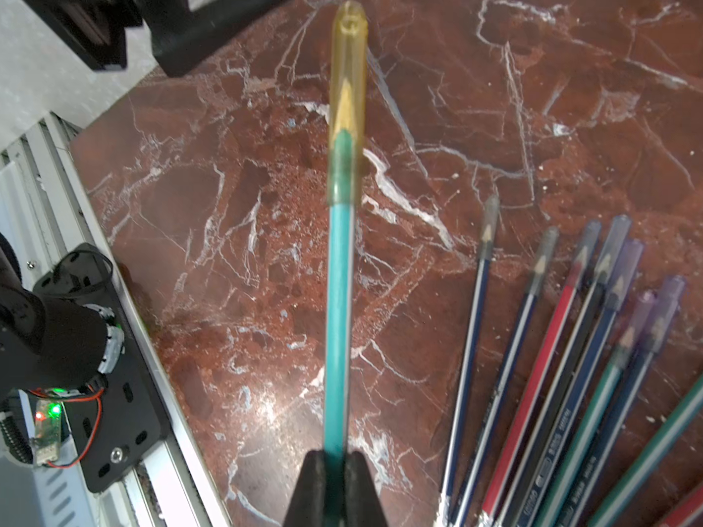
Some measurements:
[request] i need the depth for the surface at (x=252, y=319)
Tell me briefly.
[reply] About 25.7 cm from the camera.
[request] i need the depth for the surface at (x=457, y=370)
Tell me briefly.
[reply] About 21.7 cm from the camera.
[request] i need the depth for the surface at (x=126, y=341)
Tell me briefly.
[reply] About 26.2 cm from the camera.
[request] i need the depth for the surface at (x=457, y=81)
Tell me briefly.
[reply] About 29.2 cm from the camera.
